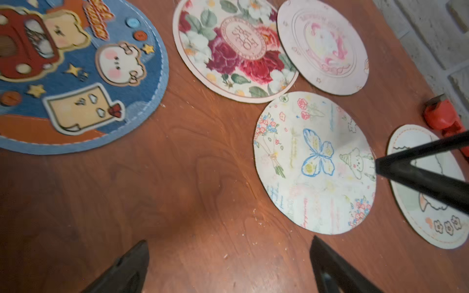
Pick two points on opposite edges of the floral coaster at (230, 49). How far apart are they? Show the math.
Real size: about 15.0 cm
Edge pixels: (178, 51), (284, 51)
Size in pixels = 284 - 178 = 106 px
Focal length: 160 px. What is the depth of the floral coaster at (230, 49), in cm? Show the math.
Distance from the camera = focal length * real size / size in pixels = 160 * 15.0 / 106 = 22.6 cm
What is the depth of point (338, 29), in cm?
29.1
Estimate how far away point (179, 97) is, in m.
0.183
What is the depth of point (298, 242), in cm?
17.5
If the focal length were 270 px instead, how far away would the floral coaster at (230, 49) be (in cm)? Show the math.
Distance from the camera = focal length * real size / size in pixels = 270 * 15.0 / 106 = 38.2 cm
